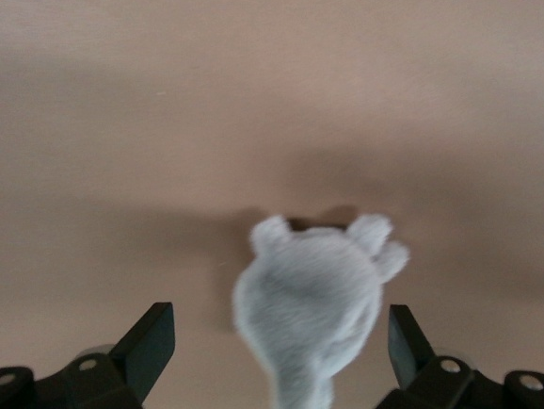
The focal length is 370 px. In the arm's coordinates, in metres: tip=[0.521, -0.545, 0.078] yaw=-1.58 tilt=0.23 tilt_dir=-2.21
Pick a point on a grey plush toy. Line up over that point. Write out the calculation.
Grey plush toy: at (308, 295)
Where the gripper would land: (272, 287)
Offset right in the image ≈ 0.019 m
Offset up in the image ≈ -0.005 m
Image right, in the arm's axes = (cos(yaw), sin(yaw)) = (cos(-1.58), sin(-1.58)) = (-0.009, -1.000)
Image up, in the arm's axes = (-sin(yaw), cos(yaw)) = (1.000, -0.009)
Move = offset right · image right + offset up · image up = 0.019 · (-0.009, -1.000) + (-0.005) · (1.000, -0.009) = (-0.005, -0.019) m
Goal = tip + move = (0.521, -0.545) + (-0.005, -0.019) = (0.516, -0.564) m
Distance to move = √((-0.005)² + (-0.019)²) = 0.01965 m
Lined up already (within 0.02 m)? 0.01965 < 0.02, so yes
